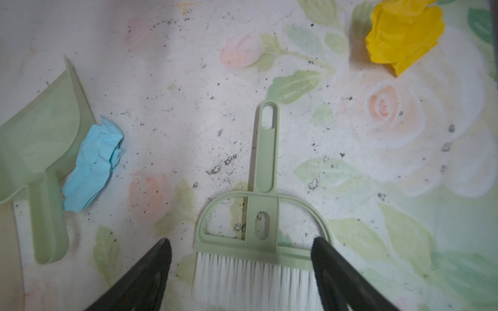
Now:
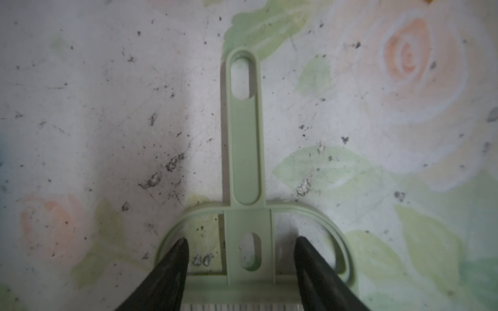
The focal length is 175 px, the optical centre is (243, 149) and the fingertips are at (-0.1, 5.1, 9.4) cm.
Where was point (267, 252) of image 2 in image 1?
[273, 228]
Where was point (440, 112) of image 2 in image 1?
[407, 142]
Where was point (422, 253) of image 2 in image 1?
[401, 241]
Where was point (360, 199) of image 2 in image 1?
[353, 196]
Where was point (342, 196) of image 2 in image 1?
[340, 192]
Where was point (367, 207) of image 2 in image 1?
[358, 202]
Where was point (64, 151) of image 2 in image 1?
[164, 147]
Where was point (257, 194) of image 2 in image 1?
[270, 186]
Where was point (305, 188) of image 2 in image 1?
[314, 184]
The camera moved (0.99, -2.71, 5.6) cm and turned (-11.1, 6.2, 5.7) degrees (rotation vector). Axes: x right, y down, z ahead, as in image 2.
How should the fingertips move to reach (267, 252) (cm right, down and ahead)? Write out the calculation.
Same point in image 1: (273, 228)
Lens distortion: small
Corrected for the turn = (273, 228) rotated by (11.1, -6.2, -5.7) degrees = (258, 187)
Parallax in y = 187 − 252 = -65 px
Pixels from centre = 187 − 149 = 38 px
Depth = (focal length × move down − pixels from centre × move ahead) ÷ parallax = (175 × (-2.71) − 38 × 5.6) ÷ (-65) = (-474.25 − 212.8) ÷ (-65) = -687.05 ÷ (-65) = 10.6 cm
Right of the camera ≈ 1.5 cm
Down from the camera ≈ 5.8 cm
Offset = (right, down, depth) − fingertips = (1.5, 5.8, 10.6) − (-0.1, 5.1, 9.4) = (1.6, 0.7, 1.2) cm
Would closing now pinch that exact spot? maybe
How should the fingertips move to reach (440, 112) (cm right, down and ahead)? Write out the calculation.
Same point in image 1: (407, 142)
Lens distortion: small
Corrected for the turn = (407, 142) rotated by (11.1, -6.2, -5.7) degrees = (376, 95)
Parallax in x = 376 − 440 = -64 px
Pixels from centre = 376 − 243 = 133 px
Depth = (focal length × move right − pixels from centre × move ahead) ÷ parallax = (175 × 0.99 − 133 × 5.6) ÷ (-64) = (173.25 − 744.8) ÷ (-64) = -571.55 ÷ (-64) = 8.9 cm
Right of the camera = (x − centre x) × depth ÷ focal length = (440 − 243) × 8.9 ÷ 175 = 10.0 cm
Down from the camera = (y − centre y) × depth ÷ focal length = (112 − 149) × 8.9 ÷ 175 = -1.9 cm
Offset = (right, down, depth) − fingertips = (10.0, -1.9, 8.9) − (-0.1, 5.1, 9.4) = (10.1, -7.0, -0.5) cm
Would closing now pinch that exact spot? no
